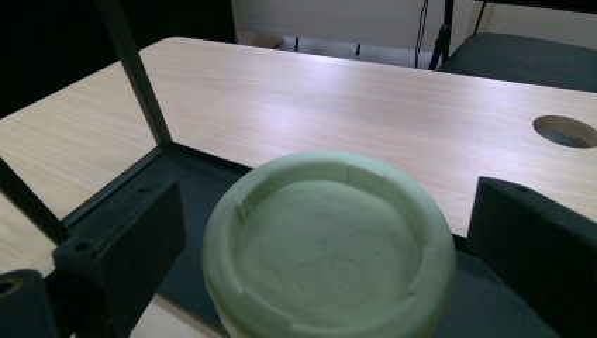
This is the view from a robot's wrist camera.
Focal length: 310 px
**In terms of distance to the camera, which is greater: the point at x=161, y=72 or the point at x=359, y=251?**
The point at x=161, y=72

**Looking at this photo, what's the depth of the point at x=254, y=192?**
115 millimeters

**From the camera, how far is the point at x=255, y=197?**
115 millimeters

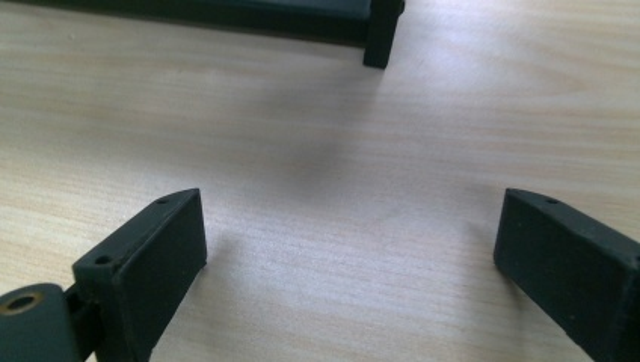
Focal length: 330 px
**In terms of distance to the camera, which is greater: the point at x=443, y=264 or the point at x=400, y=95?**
The point at x=400, y=95

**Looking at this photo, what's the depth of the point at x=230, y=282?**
100 millimeters

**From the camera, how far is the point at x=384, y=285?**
99 millimeters

